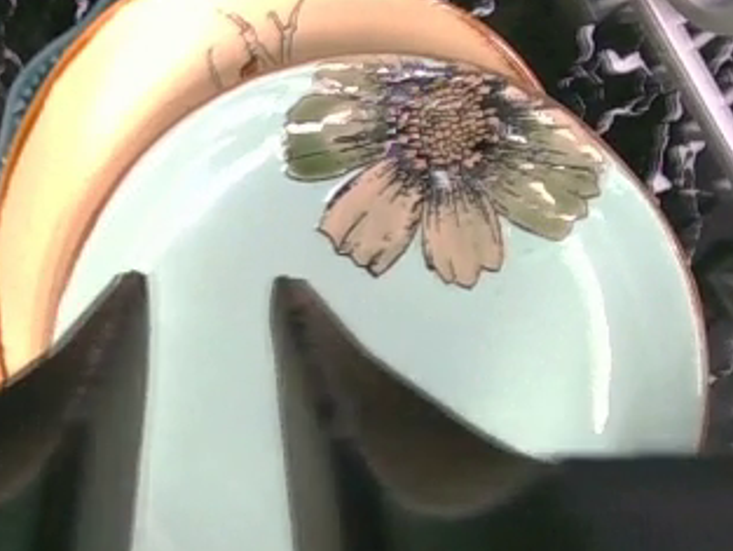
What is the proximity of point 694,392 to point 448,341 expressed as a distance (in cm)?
7.4

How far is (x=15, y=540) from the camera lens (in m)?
0.040

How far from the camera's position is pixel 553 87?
35.8 cm

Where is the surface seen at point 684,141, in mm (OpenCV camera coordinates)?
(125, -54, 380)

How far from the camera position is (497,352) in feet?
1.014

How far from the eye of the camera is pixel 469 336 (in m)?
0.309

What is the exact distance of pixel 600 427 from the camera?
305mm

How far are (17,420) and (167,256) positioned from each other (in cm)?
20.9

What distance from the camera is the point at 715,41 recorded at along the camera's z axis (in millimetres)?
379

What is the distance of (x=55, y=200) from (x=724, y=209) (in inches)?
10.51

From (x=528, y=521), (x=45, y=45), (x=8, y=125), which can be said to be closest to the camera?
(x=528, y=521)

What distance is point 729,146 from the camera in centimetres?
30.5

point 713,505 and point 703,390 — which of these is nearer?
point 713,505

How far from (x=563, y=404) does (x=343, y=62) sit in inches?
5.09

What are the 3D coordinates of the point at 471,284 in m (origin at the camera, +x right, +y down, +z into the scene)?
(0.033, 0.002, 0.307)

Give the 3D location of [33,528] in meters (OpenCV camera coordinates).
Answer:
(-0.016, 0.012, 0.043)

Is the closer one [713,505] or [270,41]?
[713,505]

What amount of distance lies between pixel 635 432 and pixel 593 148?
88 mm

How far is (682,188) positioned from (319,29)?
0.559 feet

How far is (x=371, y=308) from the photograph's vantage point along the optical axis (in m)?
0.307

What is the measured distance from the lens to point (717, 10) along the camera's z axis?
272mm

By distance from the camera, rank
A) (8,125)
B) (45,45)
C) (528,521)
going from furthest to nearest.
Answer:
(45,45), (8,125), (528,521)
